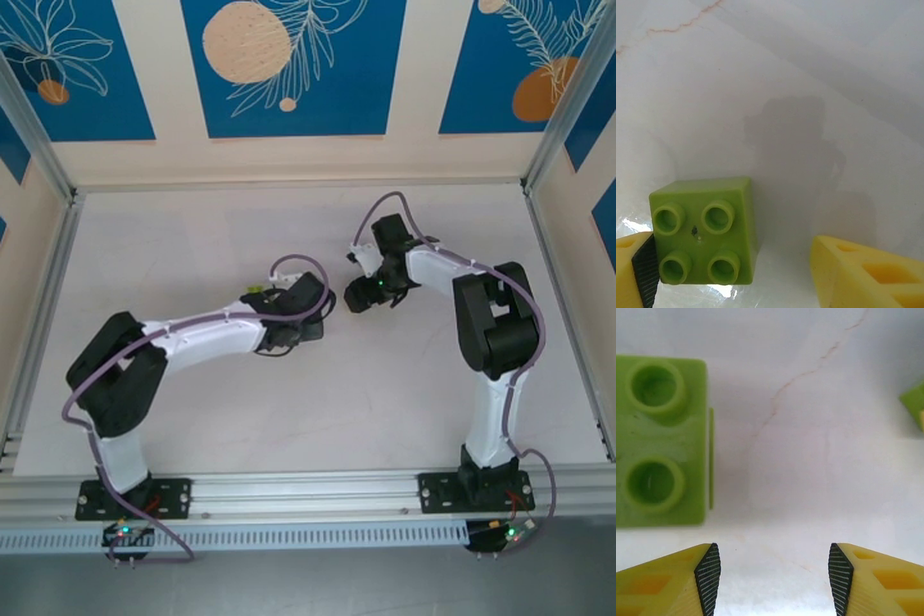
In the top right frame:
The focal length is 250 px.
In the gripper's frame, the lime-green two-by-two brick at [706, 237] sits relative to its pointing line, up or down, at 13 mm up.
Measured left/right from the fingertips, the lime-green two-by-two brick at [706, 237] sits 10 mm to the left.
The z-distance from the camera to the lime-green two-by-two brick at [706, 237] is 80 mm.
